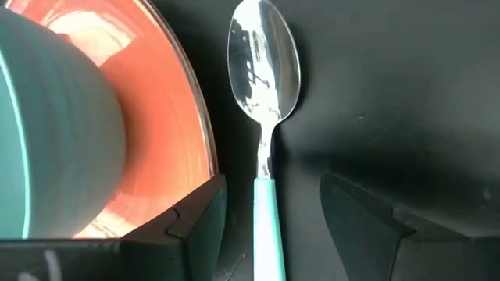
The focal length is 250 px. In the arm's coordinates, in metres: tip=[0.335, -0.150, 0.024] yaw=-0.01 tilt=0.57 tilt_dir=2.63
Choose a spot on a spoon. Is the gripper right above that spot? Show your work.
Spoon: at (265, 70)
Going straight down, the gripper lands at: (289, 179)
Error right in the image ≈ -0.009 m
Error up in the image ≈ 0.051 m
Image right, in the arm's axes = (cos(yaw), sin(yaw)) = (cos(-0.01), sin(-0.01)) = (1.000, -0.010)
Image up, in the arm's axes = (-sin(yaw), cos(yaw)) = (0.010, 1.000)
Move = error right * image right + error up * image up = -0.009 * (1.000, -0.010) + 0.051 * (0.010, 1.000) = (-0.008, 0.051) m
New position = tip + move = (0.335, -0.150) + (-0.008, 0.051) = (0.327, -0.099) m
Distance to move = sqrt((-0.008)^2 + 0.051^2) = 0.052 m
Lined up (within 0.02 m)? 0.052 >= 0.02, so no
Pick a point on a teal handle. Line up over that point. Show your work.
Teal handle: at (266, 226)
Going straight down, the gripper lands at: (289, 179)
Error right in the image ≈ -0.008 m
Error up in the image ≈ -0.022 m
Image right, in the arm's axes = (cos(yaw), sin(yaw)) = (cos(-0.01), sin(-0.01)) = (1.000, -0.010)
Image up, in the arm's axes = (-sin(yaw), cos(yaw)) = (0.010, 1.000)
Move = error right * image right + error up * image up = -0.008 * (1.000, -0.010) + (-0.022) * (0.010, 1.000) = (-0.008, -0.022) m
New position = tip + move = (0.335, -0.150) + (-0.008, -0.022) = (0.327, -0.172) m
Distance to move = sqrt((-0.008)^2 + (-0.022)^2) = 0.023 m
Lined up before moving (within 0.02 m)? 0.023 >= 0.02, so no
